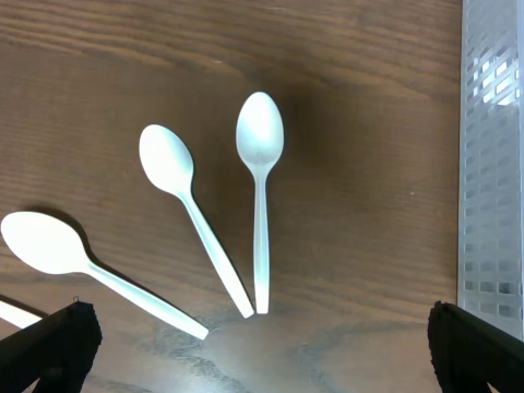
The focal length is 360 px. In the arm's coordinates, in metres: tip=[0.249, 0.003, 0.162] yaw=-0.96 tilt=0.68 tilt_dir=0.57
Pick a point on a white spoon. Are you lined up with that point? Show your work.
White spoon: at (260, 124)
Spot straight below the gripper: (249, 293)
Offset right in the image: about 0.006 m
Offset up in the image: about 0.129 m
Image right, in the arm's axes = (cos(yaw), sin(yaw)) = (cos(-0.96), sin(-0.96)) = (0.574, -0.819)
Image up, in the arm's axes = (-sin(yaw), cos(yaw)) = (0.819, 0.574)
Move = offset right * image right + offset up * image up = 0.006 * (0.574, -0.819) + 0.129 * (0.819, 0.574) = (0.109, 0.069) m
Target = tip + move = (0.249, 0.003) + (0.109, 0.069) = (0.358, 0.072) m
Distance to move = sqrt(0.109^2 + 0.069^2) = 0.129 m
Lined up (within 0.02 m)? 0.129 >= 0.02, so no
